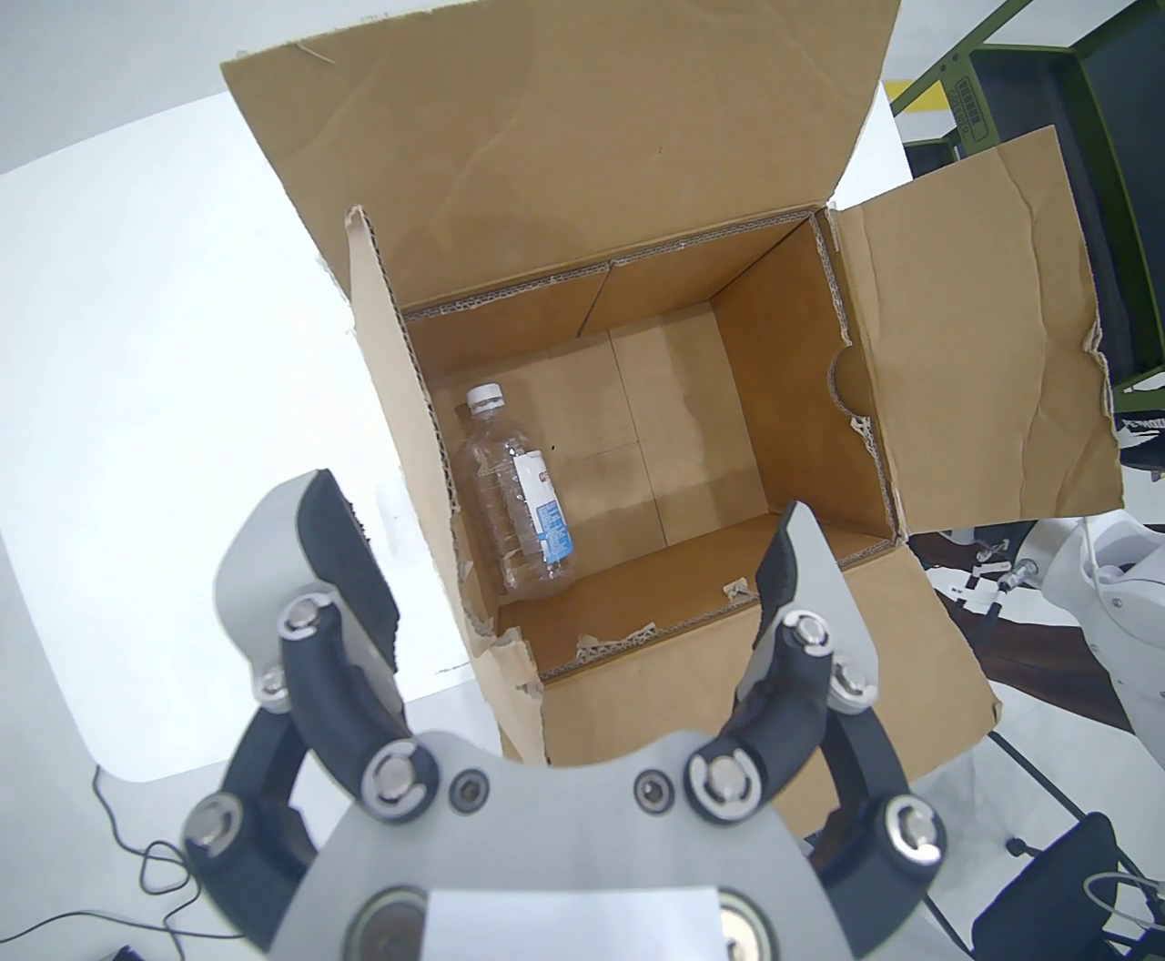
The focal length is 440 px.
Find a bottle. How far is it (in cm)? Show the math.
Position in the image: (499, 469)
Opposite edges: (472, 390), (545, 596)
Size in the image = sqrt((545 - 472)**2 + (596 - 390)**2) = 219 px
Actual size ~ 18.4 cm
Depth = focal length * actual size / size in the image = 440 * 18.4 / 219 = 37.0 cm
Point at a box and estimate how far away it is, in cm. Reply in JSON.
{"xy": [592, 195], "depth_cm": 22.4}
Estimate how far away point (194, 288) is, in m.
0.372
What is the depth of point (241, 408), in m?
0.383
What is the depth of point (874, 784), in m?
0.071
